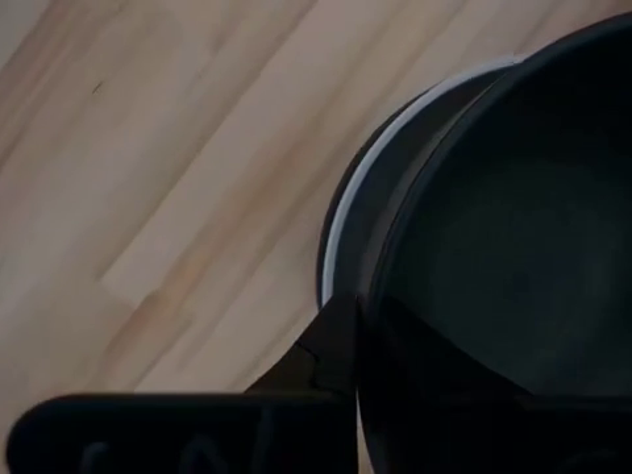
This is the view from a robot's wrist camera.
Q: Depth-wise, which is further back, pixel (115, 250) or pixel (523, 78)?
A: pixel (115, 250)
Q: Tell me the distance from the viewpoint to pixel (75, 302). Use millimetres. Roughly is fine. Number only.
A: 213
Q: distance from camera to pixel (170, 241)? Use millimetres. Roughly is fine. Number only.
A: 215
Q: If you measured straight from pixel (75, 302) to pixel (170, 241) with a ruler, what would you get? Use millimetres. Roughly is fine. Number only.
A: 56
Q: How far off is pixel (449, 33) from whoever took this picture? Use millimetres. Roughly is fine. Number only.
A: 219
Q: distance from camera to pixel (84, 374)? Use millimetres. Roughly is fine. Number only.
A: 217
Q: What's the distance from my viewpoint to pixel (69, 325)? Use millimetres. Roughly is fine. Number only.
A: 214
